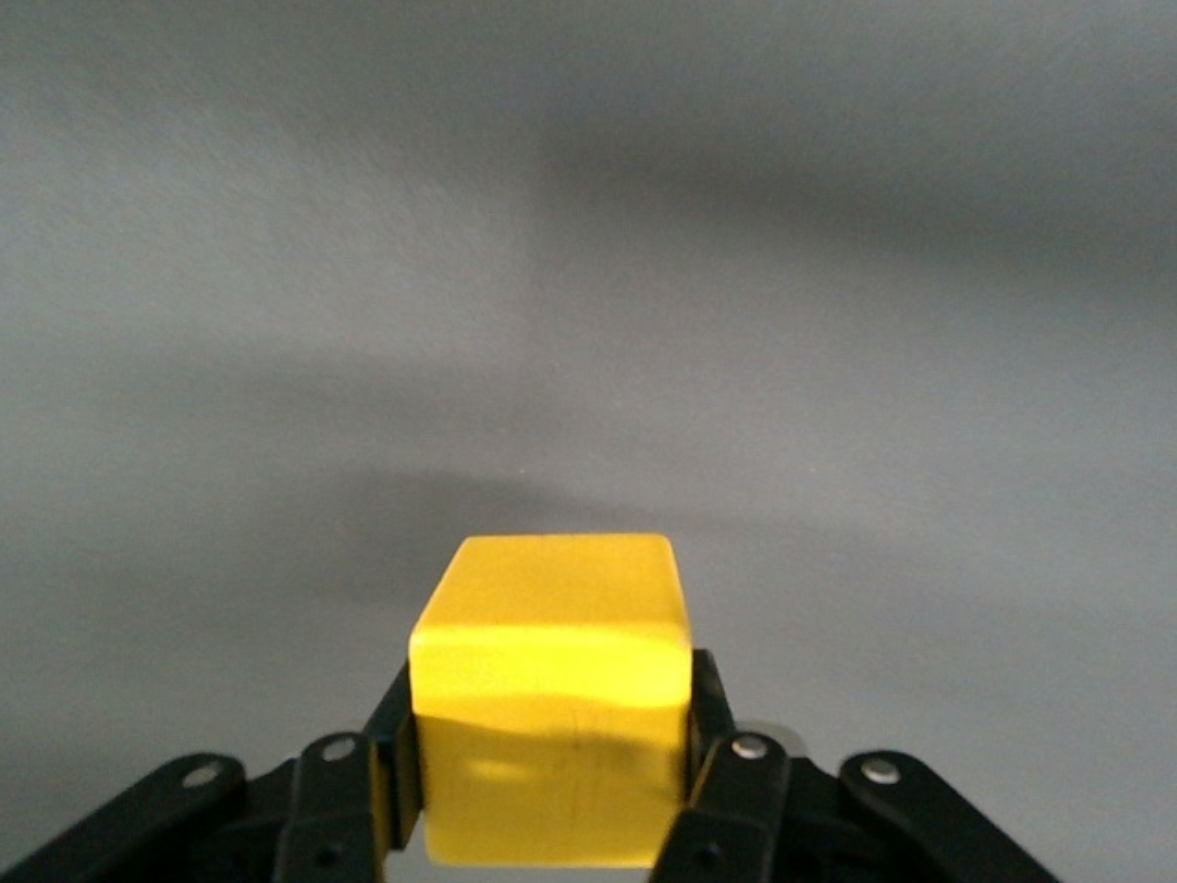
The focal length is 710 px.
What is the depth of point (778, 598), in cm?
30.9
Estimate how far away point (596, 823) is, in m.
0.126
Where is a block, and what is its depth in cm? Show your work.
Position in the image: (548, 720)
Edges: (411, 701), (690, 701)
Size in the image = 690 − 411 = 279 px
True size ≈ 4.9 cm
Depth = focal length × true size / size in the image = 710 × 4.9 / 279 = 12.5 cm
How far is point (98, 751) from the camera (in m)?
0.323
